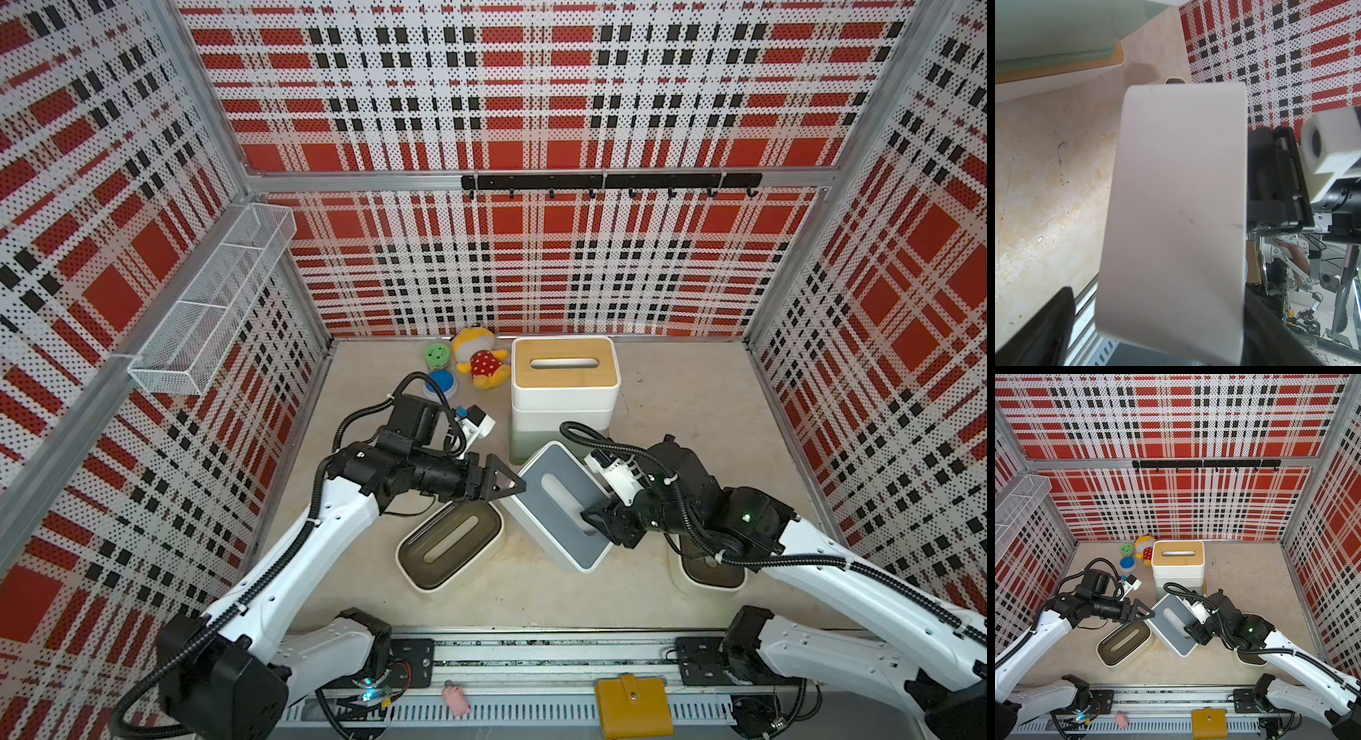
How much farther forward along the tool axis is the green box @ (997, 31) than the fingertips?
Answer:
74 millimetres along the approach axis.
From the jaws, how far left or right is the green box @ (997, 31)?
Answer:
For the green box @ (997, 31): 85 millimetres to the left.
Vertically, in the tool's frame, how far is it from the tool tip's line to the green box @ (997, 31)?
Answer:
Nudge it 106 millimetres up.
